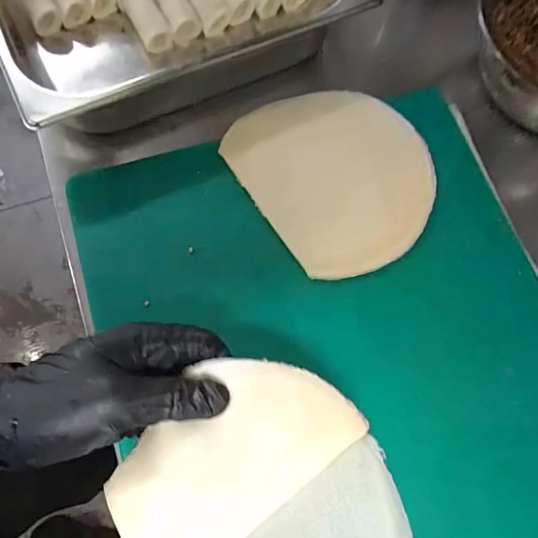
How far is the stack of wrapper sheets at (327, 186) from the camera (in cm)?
37.5
